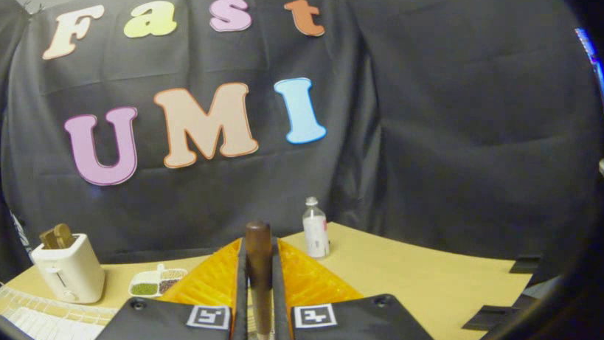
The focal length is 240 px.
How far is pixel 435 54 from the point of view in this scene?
857 mm

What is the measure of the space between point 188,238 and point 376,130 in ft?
3.388

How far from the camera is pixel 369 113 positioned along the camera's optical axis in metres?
1.141

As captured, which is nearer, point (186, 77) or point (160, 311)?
point (160, 311)

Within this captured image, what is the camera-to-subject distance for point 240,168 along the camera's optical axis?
0.932 metres

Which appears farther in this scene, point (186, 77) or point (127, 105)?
point (186, 77)

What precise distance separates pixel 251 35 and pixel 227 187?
0.818 meters

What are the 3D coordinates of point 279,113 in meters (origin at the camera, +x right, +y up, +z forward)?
(-0.095, 0.280, 1.011)

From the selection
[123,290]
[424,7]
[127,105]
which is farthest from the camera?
[424,7]

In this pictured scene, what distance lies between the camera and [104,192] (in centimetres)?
68.4

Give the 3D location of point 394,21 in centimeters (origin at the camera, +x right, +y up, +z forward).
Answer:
(53.3, 86.2, 97.5)

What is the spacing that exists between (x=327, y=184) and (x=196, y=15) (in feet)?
3.618

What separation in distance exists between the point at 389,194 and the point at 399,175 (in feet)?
0.407

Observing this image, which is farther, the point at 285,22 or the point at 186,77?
the point at 285,22

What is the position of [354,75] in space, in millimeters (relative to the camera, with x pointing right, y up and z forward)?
(282, 536, 1118)

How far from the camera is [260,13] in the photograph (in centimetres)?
98.5

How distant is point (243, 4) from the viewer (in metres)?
0.927

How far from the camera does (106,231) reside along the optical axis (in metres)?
0.686

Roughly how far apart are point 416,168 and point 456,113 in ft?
1.127

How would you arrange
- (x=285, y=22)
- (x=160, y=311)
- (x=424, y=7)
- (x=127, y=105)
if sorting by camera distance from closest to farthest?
(x=160, y=311)
(x=127, y=105)
(x=424, y=7)
(x=285, y=22)

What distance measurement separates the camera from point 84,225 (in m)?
0.635

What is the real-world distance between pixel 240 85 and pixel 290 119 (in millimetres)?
273

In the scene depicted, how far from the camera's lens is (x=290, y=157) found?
3.334 ft
